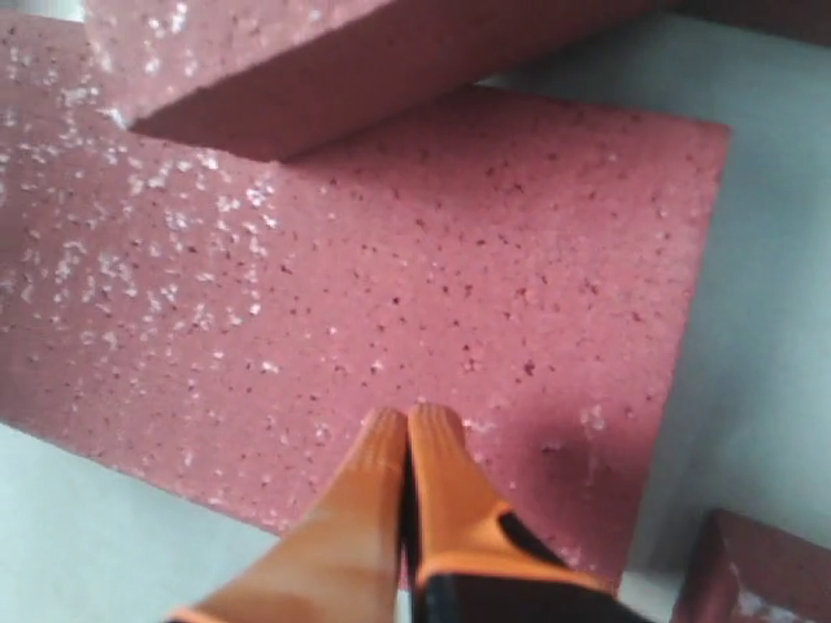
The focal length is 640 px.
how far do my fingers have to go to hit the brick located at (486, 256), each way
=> right 1.8 centimeters; up 2.7 centimeters; forward 3.7 centimeters
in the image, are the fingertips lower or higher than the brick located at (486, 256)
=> lower
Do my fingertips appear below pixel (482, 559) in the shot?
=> no
